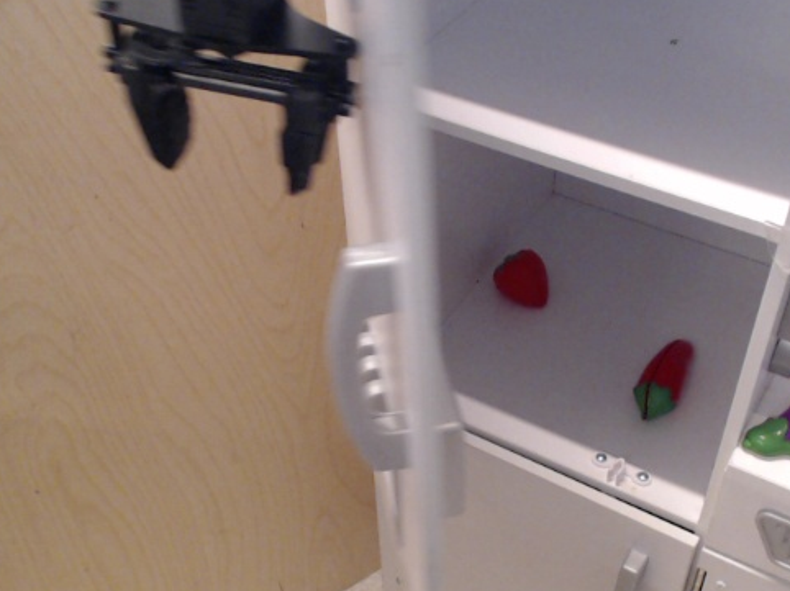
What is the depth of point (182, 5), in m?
0.366
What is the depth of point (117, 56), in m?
0.398
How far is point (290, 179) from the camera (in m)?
0.414
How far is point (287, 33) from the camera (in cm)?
38.1
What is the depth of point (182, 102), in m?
0.423
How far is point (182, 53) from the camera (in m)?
0.399
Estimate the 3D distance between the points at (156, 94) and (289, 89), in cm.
5.5
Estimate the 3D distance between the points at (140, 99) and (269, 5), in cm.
6.5
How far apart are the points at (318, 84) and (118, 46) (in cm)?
8.4
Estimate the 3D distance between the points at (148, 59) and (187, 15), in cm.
3.3
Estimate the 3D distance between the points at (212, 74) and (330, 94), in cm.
4.9
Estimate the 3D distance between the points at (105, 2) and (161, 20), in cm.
2.5
